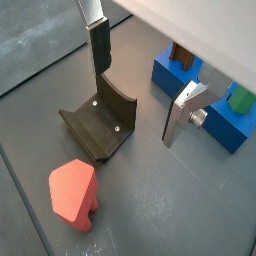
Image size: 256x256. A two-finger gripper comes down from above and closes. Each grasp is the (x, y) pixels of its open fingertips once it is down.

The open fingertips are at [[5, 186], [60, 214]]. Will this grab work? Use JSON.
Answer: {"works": false, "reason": "finger_hits_object"}

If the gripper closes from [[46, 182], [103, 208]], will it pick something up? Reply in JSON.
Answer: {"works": true}

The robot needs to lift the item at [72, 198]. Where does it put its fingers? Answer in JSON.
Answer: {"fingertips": [[50, 220], [98, 167]]}

